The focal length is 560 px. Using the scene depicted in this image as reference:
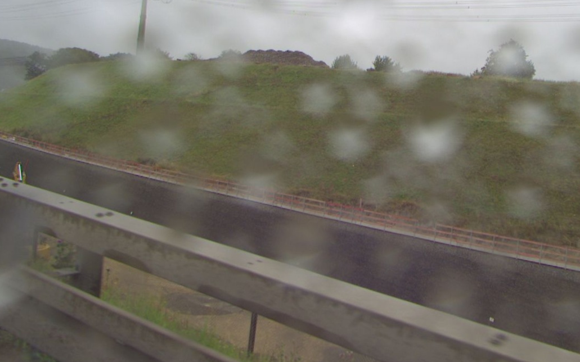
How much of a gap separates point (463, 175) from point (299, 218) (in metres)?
16.2

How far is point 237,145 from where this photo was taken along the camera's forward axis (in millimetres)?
74456

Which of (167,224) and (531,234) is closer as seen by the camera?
(531,234)

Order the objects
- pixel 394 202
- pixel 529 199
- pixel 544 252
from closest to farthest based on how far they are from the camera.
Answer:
1. pixel 544 252
2. pixel 529 199
3. pixel 394 202

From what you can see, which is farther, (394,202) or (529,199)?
(394,202)

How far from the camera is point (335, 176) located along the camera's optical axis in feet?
192

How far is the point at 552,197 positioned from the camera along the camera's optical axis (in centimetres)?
4409

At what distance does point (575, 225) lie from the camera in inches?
1587

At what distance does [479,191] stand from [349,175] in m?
14.5

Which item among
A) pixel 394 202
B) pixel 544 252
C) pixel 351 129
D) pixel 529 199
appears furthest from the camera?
pixel 351 129

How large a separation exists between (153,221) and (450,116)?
124ft

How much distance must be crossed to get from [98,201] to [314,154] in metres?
33.5

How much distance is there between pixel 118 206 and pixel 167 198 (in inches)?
434

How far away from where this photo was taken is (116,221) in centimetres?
7197

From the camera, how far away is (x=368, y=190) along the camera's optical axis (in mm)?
54339

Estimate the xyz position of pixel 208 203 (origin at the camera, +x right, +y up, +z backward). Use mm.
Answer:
(-8781, -2326, -63715)

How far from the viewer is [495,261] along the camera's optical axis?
40054mm

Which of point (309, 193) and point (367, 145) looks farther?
point (367, 145)

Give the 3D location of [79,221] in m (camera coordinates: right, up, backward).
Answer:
(-25.43, -4.57, -73.31)

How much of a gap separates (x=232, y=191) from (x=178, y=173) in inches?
577

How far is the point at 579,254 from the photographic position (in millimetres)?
39146

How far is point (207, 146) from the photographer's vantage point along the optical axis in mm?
77037

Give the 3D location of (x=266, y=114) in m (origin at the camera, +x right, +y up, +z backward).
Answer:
(-3.14, 9.15, -79.88)
